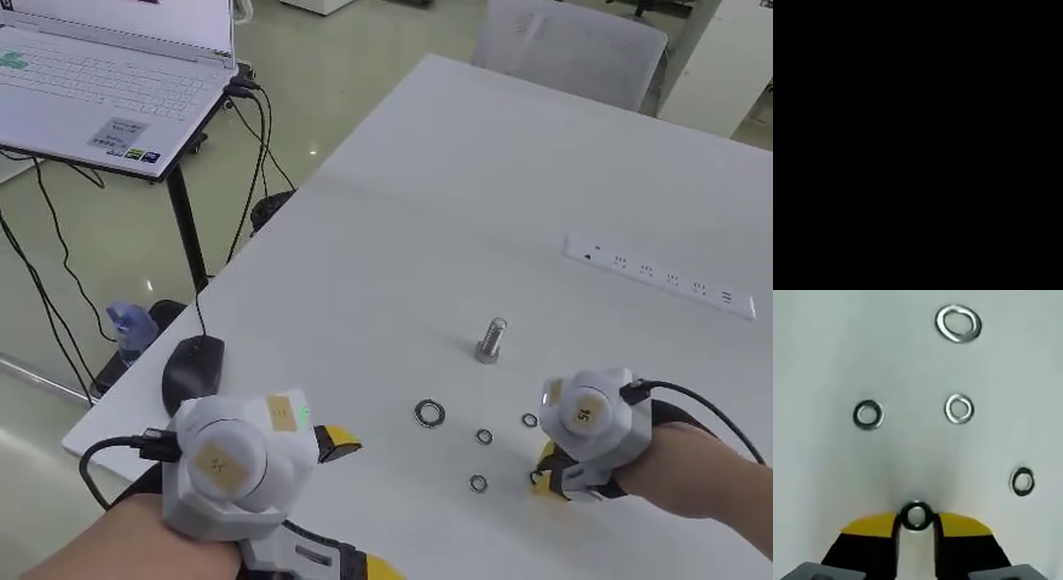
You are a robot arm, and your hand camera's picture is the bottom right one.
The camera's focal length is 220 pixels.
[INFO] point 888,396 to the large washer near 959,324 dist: 7.5 cm
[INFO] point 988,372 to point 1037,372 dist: 4.0 cm
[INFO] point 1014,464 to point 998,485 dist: 1.7 cm
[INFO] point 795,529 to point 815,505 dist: 2.3 cm
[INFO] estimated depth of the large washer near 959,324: 14.6 cm
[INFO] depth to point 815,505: 12.3 cm
